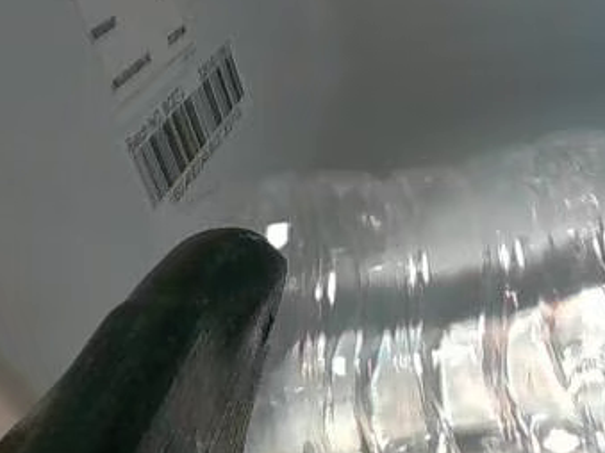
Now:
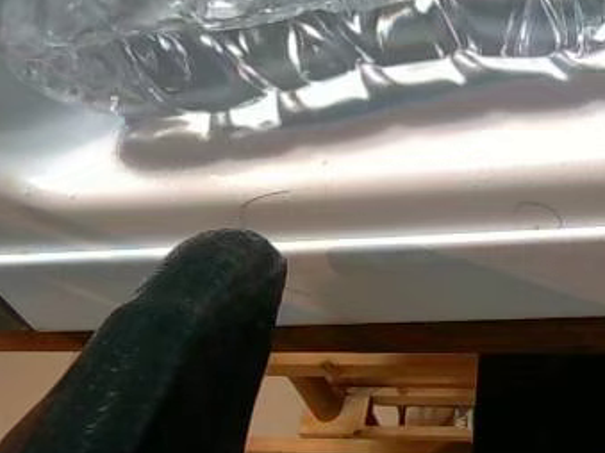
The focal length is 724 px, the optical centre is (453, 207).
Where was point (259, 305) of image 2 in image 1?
on the gripper
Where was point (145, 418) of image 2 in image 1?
on the gripper
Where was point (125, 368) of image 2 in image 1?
on the gripper
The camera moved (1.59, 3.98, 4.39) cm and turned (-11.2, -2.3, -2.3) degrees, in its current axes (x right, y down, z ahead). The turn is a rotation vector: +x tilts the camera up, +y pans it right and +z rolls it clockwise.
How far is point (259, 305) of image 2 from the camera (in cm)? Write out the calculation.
Same point in image 1: it moves with the camera, so can't triangulate
Depth by eye ≈ 9.1 cm
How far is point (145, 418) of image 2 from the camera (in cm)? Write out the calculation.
Same point in image 1: it moves with the camera, so can't triangulate
Depth by eye ≈ 6.1 cm
